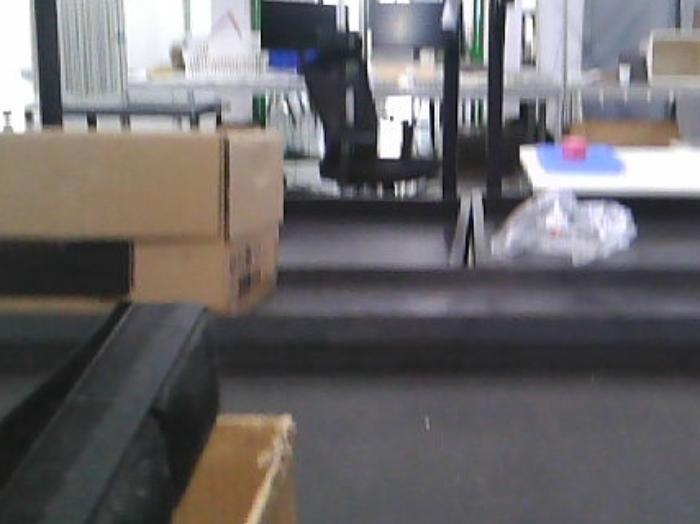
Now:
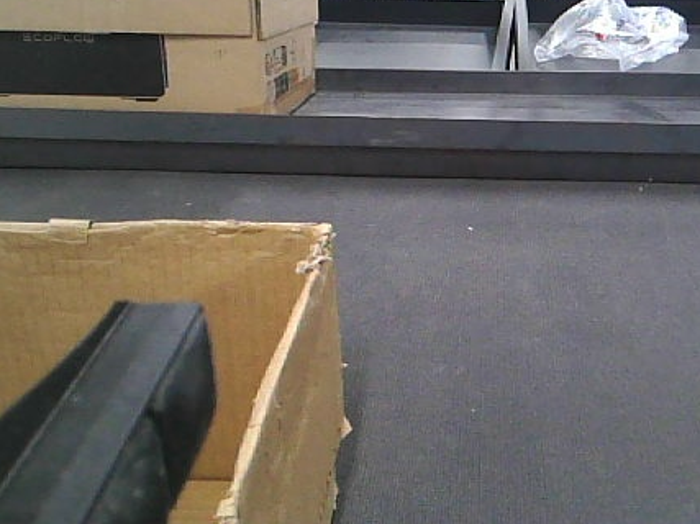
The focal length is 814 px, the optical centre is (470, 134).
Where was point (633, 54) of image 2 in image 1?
[585, 250]
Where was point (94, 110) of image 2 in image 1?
[59, 315]
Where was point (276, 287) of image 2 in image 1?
[236, 481]
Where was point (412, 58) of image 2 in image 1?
[372, 256]
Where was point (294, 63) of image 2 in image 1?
[257, 262]
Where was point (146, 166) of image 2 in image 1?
hidden
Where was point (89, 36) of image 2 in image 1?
[61, 244]
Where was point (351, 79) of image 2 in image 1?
[313, 278]
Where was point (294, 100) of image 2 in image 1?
[256, 298]
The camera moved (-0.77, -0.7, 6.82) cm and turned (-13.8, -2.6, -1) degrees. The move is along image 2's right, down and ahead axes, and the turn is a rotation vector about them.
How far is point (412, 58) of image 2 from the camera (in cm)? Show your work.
Match in image 1: (372, 256)
Lens distortion: small
With the camera's turn undone = (372, 256) rotated by (13.8, 2.6, 1) degrees = (410, 57)
Parallax in x = 410 − 412 = -2 px, too small to triangulate
Estimated depth ≈ 150.9 cm
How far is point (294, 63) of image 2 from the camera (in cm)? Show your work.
Match in image 1: (257, 262)
Lens distortion: small
With the camera's turn undone = (257, 262) rotated by (13.8, 2.6, 1) degrees = (297, 61)
Parallax in x = 297 − 294 = 3 px, too small to triangulate
Estimated depth ≈ 103.7 cm
